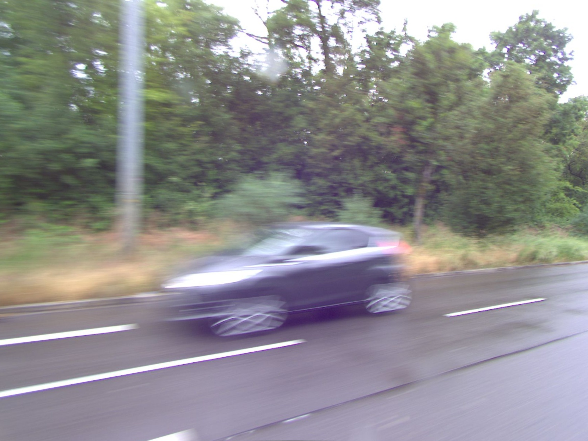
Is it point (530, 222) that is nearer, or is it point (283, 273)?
point (283, 273)

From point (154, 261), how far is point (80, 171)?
6.40 m

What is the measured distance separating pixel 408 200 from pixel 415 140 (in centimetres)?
1042

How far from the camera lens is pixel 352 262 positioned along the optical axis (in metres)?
5.62

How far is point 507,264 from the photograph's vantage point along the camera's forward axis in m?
12.4

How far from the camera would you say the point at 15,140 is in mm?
10807

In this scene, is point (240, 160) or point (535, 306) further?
point (240, 160)

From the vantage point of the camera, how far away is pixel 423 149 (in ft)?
39.3

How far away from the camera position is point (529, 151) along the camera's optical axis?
1305cm

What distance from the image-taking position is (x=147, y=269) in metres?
6.72

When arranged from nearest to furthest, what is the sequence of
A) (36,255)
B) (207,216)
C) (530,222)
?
(36,255)
(207,216)
(530,222)

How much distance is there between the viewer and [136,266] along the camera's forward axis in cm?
746

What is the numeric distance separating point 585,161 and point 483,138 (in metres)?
40.0

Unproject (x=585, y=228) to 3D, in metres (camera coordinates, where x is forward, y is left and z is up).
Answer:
(19.23, -15.51, -0.42)

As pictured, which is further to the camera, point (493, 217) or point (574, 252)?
point (574, 252)

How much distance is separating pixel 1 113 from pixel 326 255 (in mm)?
12574

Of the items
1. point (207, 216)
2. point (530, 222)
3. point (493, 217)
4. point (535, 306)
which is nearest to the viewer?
point (535, 306)

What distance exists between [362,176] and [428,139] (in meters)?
6.86

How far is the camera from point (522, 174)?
43.6 feet

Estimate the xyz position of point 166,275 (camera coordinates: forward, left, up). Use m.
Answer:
(7.07, 2.49, -1.04)

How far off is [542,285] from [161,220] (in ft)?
40.7

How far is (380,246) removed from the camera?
5869 mm

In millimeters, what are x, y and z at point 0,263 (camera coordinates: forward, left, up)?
(6788, 5494, -780)
